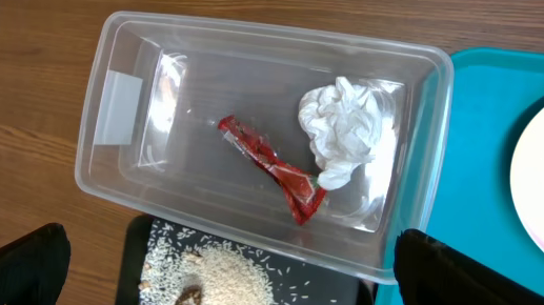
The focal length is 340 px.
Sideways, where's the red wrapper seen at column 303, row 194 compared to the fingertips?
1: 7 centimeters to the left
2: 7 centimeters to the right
2

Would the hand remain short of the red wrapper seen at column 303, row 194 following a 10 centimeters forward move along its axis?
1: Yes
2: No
1

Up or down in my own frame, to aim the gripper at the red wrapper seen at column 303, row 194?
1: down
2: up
1

